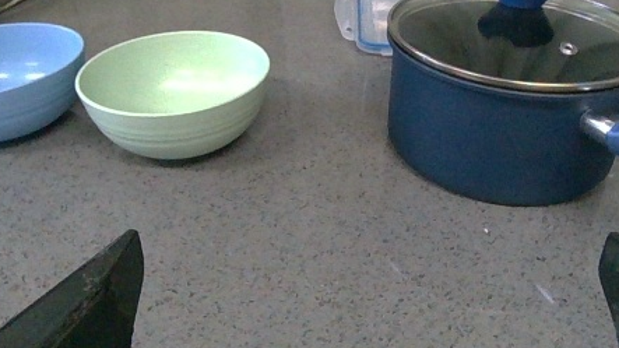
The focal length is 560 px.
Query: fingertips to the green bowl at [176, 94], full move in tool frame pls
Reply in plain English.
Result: It's 0.119 metres to the left, 0.134 metres down and 0.318 metres forward in the gripper's frame.
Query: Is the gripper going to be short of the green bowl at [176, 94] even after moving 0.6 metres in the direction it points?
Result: No.
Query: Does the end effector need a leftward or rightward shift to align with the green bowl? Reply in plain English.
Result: Hmm, left.
